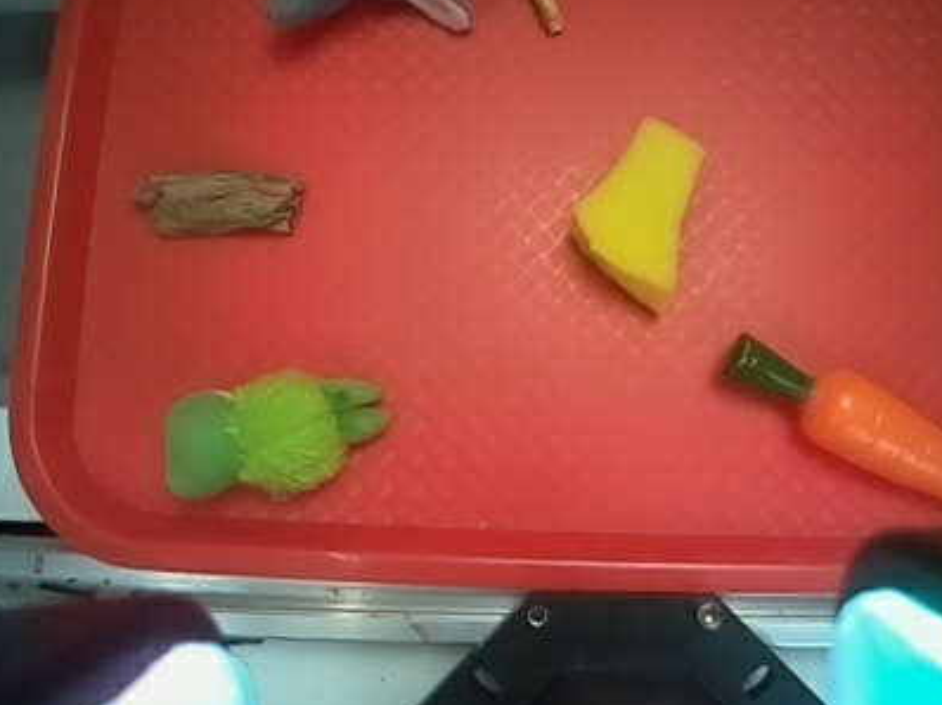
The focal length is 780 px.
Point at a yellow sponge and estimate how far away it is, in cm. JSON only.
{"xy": [640, 211], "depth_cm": 27.2}
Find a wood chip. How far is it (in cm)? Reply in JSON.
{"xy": [218, 202], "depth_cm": 28.7}
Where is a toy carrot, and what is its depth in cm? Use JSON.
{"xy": [893, 436], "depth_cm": 27.6}
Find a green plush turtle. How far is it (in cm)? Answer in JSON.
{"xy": [271, 436], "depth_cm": 26.3}
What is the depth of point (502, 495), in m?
0.290
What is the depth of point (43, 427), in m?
0.279
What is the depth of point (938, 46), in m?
0.312
